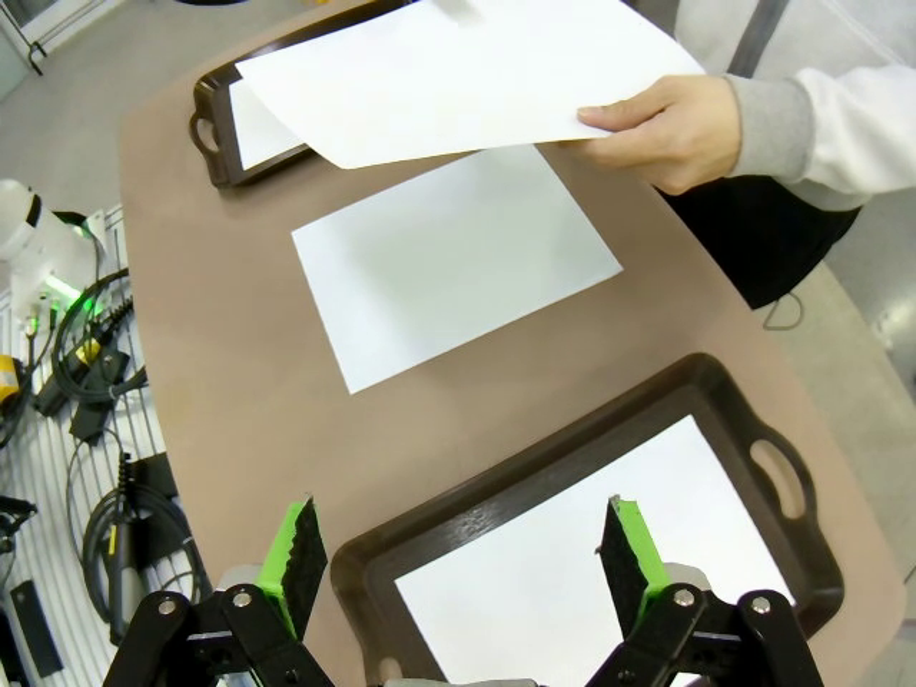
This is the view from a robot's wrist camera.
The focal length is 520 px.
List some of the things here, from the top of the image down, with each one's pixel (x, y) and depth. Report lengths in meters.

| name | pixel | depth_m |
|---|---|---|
| brown tray | [212, 122] | 0.630 |
| brown tray | [364, 573] | 0.406 |

